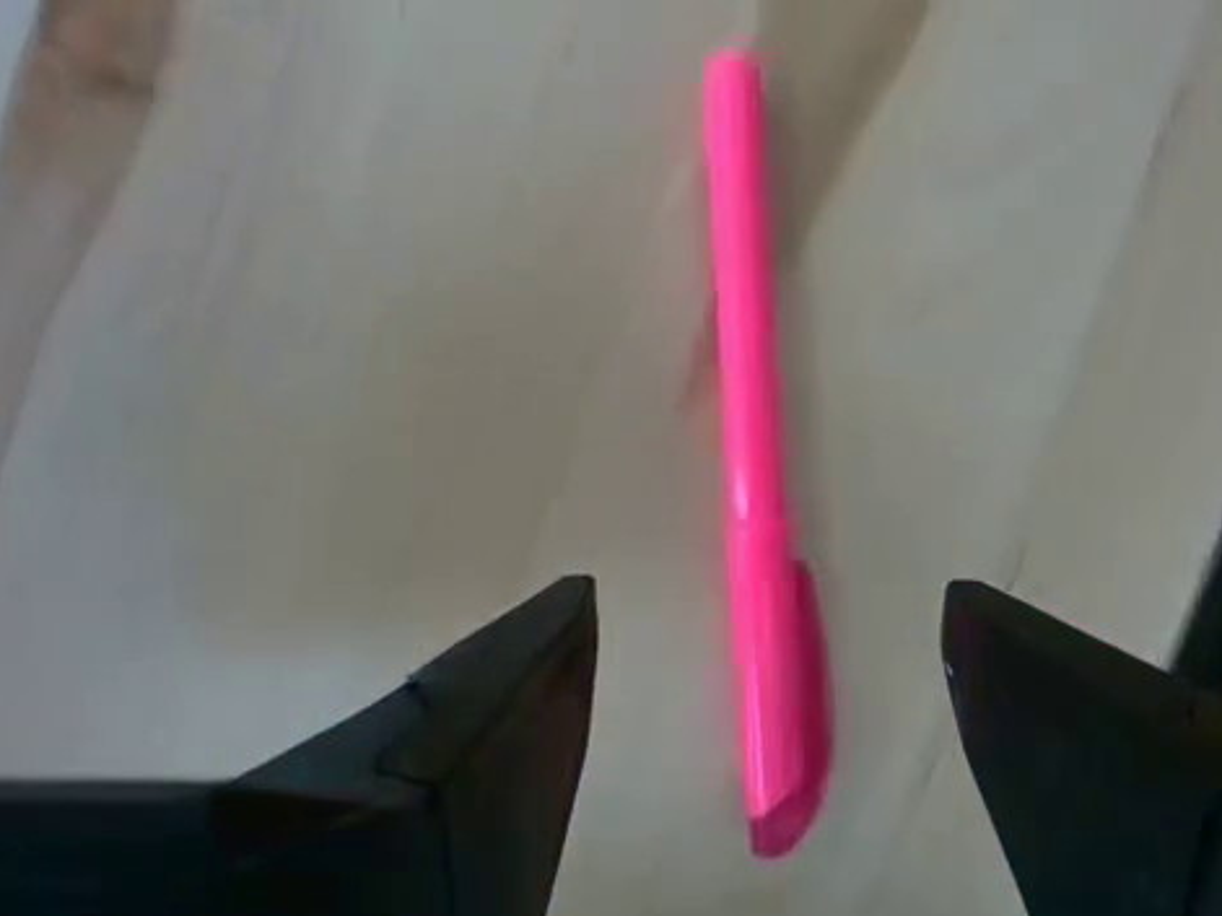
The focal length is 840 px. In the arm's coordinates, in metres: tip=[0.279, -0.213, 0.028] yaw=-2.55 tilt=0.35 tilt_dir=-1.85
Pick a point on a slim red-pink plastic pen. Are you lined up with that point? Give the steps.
Slim red-pink plastic pen: pixel (751, 468)
Going straight down, the gripper lands at: (703, 554)
Error right in the image ≈ 0.007 m
Error up in the image ≈ 0.016 m
Image right, in the arm's axes = (cos(yaw), sin(yaw)) = (cos(-2.55), sin(-2.55)) = (-0.830, -0.558)
Image up, in the arm's axes = (-sin(yaw), cos(yaw)) = (0.558, -0.830)
Move = error right × image right + error up × image up = 0.007 × (-0.830, -0.558) + 0.016 × (0.558, -0.830) = (0.003, -0.017) m
Goal = tip + move = (0.279, -0.213) + (0.003, -0.017) = (0.282, -0.230) m
Distance to move = √(0.003² + (-0.017)²) = 0.017 m
Lined up (within 0.02 m)? 0.017 < 0.02, so yes
